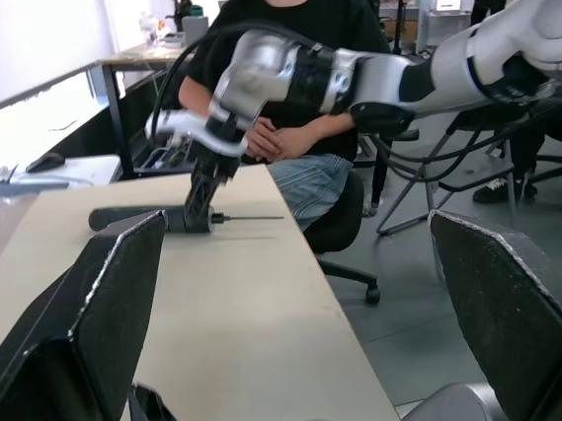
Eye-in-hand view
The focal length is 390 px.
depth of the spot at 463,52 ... 32 centimeters
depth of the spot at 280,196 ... 61 centimeters
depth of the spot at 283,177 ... 89 centimeters
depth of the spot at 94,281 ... 6 centimeters
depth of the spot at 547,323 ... 6 centimeters
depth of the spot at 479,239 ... 8 centimeters
